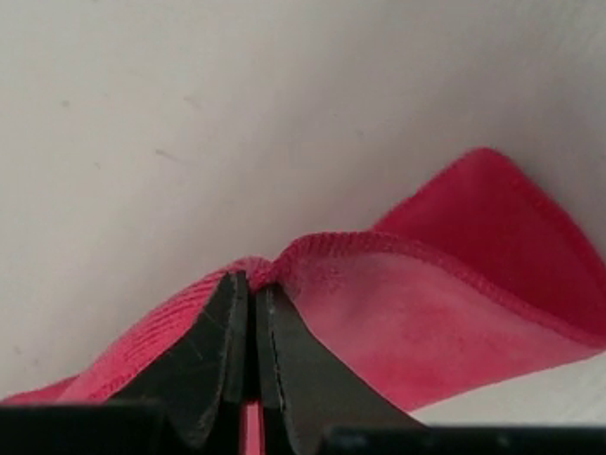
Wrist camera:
### What distance separates the point at [525, 179] from the camera, in centimetres? No need to be exact. Answer in JSON.
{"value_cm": 26}

### Taking depth into account, what's the distance between the point at [213, 101] and the point at [33, 38], in centimetres? No need to be exact. Answer in JSON.
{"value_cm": 15}

### Is the point at [33, 38] further back in the scene than the point at [386, 18]? Answer in JSON.
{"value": true}

